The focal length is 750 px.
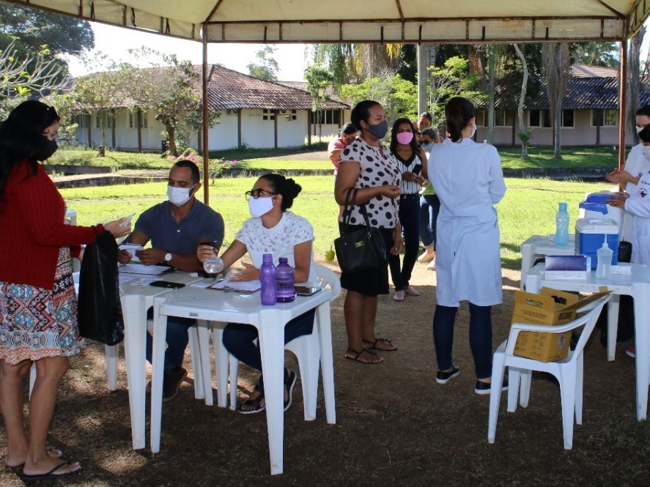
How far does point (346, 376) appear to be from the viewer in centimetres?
508

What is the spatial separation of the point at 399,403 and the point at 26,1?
399 centimetres

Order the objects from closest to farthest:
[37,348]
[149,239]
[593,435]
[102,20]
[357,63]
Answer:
[37,348], [593,435], [149,239], [102,20], [357,63]

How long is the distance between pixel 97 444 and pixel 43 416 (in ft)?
1.80

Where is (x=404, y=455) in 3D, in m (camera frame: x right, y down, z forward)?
(0.41, 1.10, 3.88)

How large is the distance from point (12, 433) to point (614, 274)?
11.1 feet

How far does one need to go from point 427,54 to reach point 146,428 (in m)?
21.3

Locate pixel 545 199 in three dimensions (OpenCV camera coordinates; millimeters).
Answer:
(4902, -977, 16607)

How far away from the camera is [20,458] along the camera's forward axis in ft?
11.9

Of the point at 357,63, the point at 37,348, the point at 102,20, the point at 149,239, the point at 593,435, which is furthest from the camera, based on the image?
the point at 357,63

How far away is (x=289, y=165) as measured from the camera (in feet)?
95.4

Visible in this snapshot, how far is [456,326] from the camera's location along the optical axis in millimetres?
6367

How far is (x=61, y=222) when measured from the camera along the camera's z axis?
344 cm

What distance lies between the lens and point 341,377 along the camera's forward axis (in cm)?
507

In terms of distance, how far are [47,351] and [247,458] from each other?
3.74ft

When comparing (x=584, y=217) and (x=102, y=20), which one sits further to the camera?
(x=102, y=20)

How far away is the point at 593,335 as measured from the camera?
6.01 metres

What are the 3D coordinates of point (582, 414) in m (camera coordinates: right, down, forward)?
(1.49, 0.99, 4.33)

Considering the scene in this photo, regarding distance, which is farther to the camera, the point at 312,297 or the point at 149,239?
the point at 149,239

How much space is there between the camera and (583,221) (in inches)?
190

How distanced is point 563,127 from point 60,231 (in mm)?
39598

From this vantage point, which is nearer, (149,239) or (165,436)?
(165,436)

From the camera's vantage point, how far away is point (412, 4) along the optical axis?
694 centimetres
